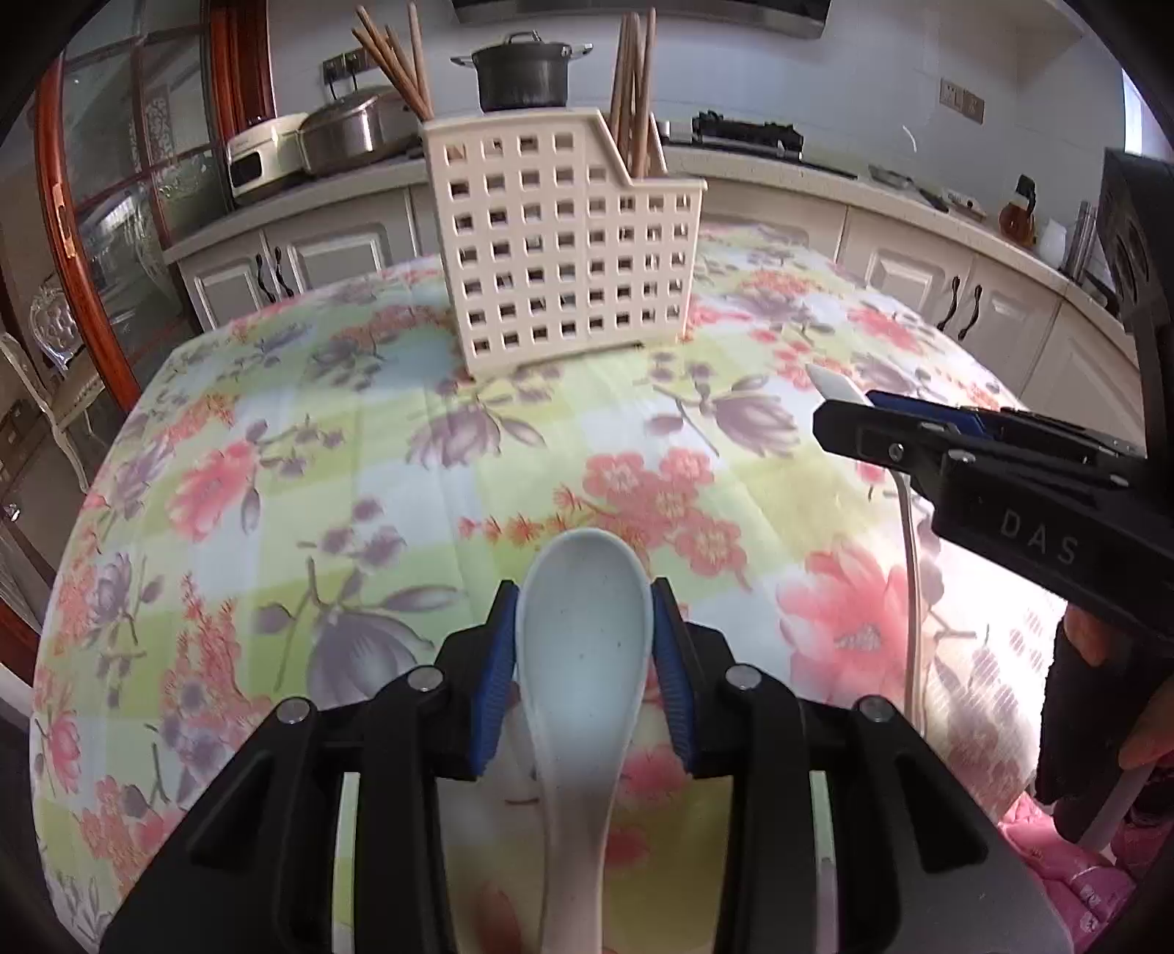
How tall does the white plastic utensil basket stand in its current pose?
It stands 14.4 cm high.

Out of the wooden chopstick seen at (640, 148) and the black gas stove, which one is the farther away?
My answer is the black gas stove.

